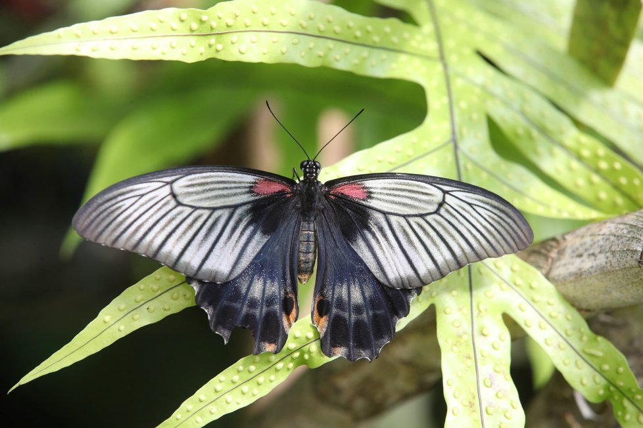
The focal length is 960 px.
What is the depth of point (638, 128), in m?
0.310
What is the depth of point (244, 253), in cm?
26.1
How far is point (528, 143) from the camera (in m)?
0.299
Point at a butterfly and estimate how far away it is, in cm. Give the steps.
Location: (299, 232)
Endpoints: (75, 228), (523, 248)
Size in pixels = √((523 − 75)² + (248 − 228)²) = 448 px
Actual size ≈ 12.1 cm
Depth = focal length × actual size ÷ size in pixels = 960 × 12.1 ÷ 448 = 25.9 cm
